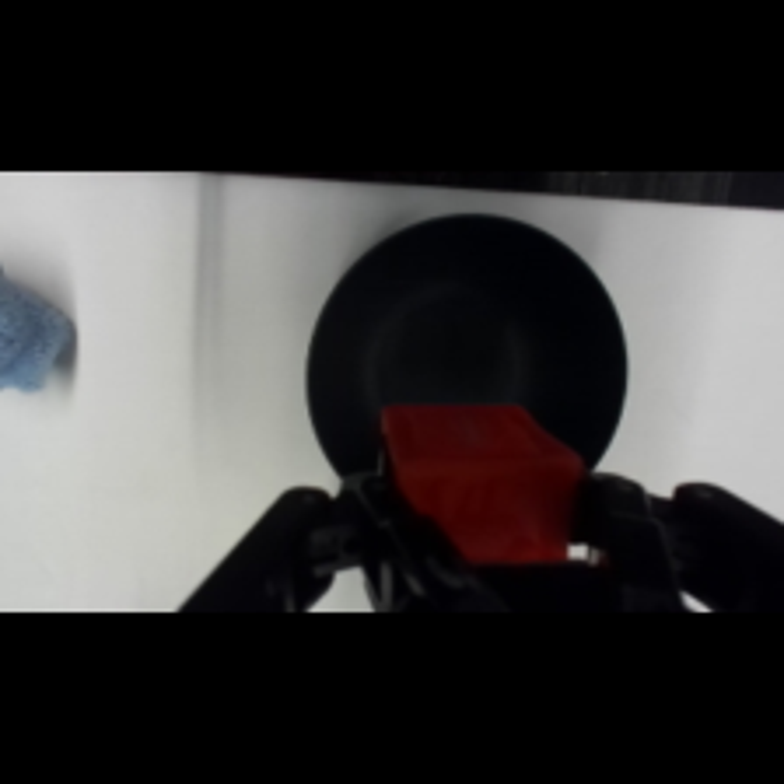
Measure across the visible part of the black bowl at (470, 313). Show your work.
Real span: about 16.8 cm
Opposite edges: (311, 349), (619, 340)
Span in pixels = sqrt((619 - 311)^2 + (349 - 340)^2) = 308 px
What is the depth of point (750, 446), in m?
0.301
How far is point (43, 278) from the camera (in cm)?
27.5
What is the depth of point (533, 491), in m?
0.119
